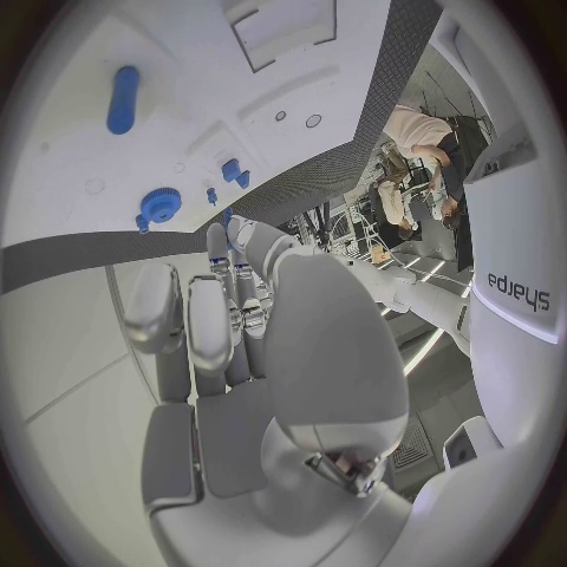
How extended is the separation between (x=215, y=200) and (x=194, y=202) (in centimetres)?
5.9

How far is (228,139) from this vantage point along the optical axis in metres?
0.150

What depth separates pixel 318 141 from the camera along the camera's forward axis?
0.694 feet

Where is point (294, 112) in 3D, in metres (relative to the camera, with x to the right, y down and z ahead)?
(0.019, -0.157, 0.142)

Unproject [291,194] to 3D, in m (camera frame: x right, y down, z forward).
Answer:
(0.035, -0.193, 0.405)

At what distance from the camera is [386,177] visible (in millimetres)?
1575

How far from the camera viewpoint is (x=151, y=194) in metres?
0.159

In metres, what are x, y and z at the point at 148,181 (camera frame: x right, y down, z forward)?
(-0.159, -0.099, 0.139)

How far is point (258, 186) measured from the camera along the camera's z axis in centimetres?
28.6

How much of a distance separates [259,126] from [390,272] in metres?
0.411

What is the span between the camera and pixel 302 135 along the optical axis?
7.33 inches

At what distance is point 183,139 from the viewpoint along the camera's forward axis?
0.121 m

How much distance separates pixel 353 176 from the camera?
425 millimetres

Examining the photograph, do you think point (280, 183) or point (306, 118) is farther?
point (280, 183)

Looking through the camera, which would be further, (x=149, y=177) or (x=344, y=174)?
(x=344, y=174)

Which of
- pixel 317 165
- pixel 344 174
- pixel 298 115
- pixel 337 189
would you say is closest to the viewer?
pixel 298 115

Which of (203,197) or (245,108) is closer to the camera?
(245,108)

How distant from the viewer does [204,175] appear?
189 mm

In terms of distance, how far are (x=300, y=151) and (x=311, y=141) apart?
0.026 meters

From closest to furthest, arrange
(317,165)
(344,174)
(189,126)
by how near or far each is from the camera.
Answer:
1. (189,126)
2. (317,165)
3. (344,174)

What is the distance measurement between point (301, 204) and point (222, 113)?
44.1cm

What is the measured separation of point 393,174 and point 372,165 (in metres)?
0.351

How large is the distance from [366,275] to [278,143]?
0.977 ft
